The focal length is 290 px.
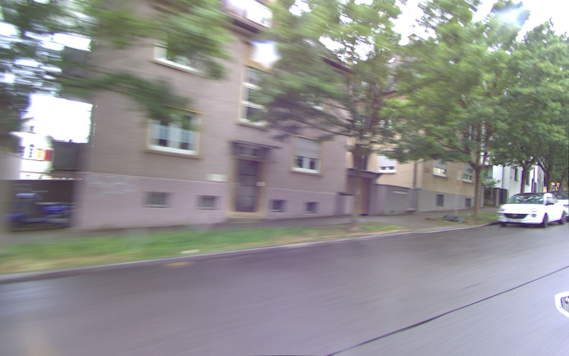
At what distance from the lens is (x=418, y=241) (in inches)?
333

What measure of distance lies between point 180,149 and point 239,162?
245 cm

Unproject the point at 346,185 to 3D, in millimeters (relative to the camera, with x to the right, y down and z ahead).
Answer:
(3284, 266, 16055)

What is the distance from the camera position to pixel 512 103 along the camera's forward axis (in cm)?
1311

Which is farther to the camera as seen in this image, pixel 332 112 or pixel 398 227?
pixel 398 227

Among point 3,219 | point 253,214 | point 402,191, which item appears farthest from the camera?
point 402,191

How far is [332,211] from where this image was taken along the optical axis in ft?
48.8

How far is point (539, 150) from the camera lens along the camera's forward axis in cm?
2010

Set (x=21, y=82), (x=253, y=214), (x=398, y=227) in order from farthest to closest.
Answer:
(x=253, y=214)
(x=398, y=227)
(x=21, y=82)

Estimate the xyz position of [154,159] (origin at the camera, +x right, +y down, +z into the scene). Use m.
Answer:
(-4.62, -0.70, 10.18)

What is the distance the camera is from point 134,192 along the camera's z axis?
9826mm

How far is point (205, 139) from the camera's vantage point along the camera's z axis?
11.2 meters

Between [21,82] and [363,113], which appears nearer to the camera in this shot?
[21,82]

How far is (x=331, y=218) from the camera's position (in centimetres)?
1292

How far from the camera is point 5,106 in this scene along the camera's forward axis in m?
5.63

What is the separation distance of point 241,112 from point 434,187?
1438 centimetres

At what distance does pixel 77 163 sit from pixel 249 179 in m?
6.53

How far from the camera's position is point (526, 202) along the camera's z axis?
13.0 m

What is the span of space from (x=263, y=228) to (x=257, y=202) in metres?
3.34

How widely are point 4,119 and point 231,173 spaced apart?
7099 mm

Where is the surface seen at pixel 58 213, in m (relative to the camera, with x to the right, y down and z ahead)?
(-7.20, 1.00, 9.21)

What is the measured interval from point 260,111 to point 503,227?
1034 cm

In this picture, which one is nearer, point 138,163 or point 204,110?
point 138,163
